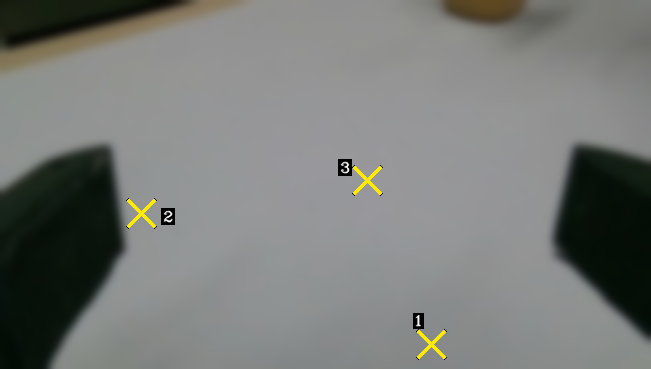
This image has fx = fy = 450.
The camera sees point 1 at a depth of 16 cm.
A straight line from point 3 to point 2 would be 11 cm long.
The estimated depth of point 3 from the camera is 22 cm.
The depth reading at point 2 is 20 cm.
